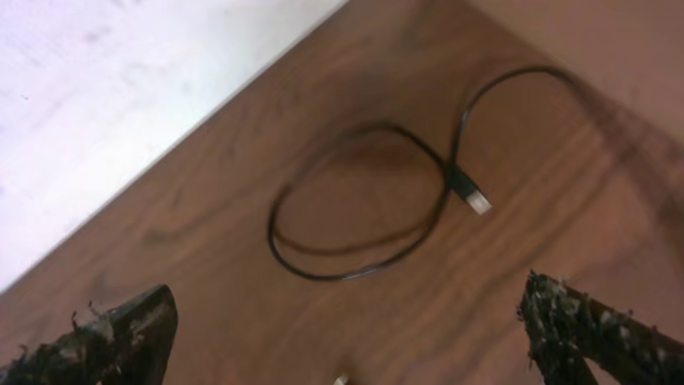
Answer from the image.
(1) Does the spot at (497, 324) sit beyond the 34 cm mark from the camera?
Solution: Nope.
(2) Which is closest to the camera between the spot at (405, 42) and the spot at (415, 292)?
Solution: The spot at (415, 292).
(3) Tell me the distance between the camera and the spot at (140, 306). A rough figure will do.
Solution: 8 cm.
(4) how far the spot at (415, 292) from the spot at (497, 324)
A rough figure will do.
Solution: 6 cm.
(5) Along the viewing direction, how far away is the spot at (631, 232)? A rough figure will do.
Solution: 25 cm.
